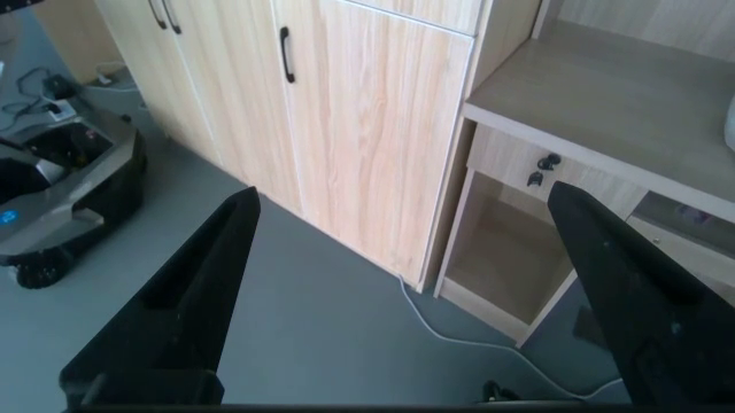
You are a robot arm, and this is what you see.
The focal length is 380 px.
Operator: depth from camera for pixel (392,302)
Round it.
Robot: about 101 centimeters
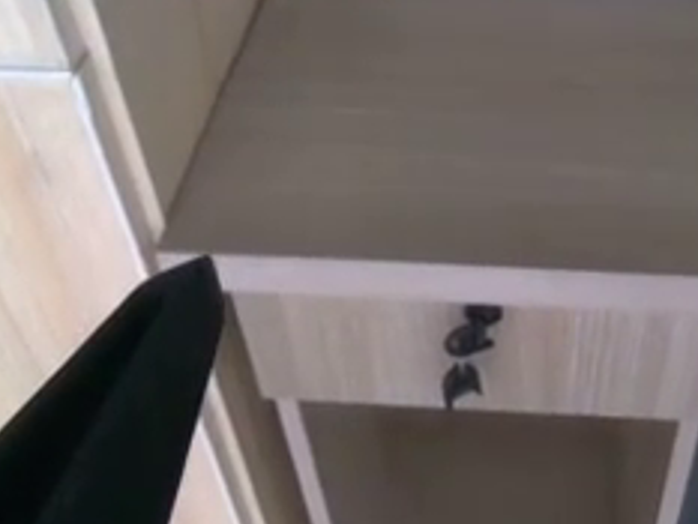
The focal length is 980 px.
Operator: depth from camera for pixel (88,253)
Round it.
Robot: about 50 centimeters
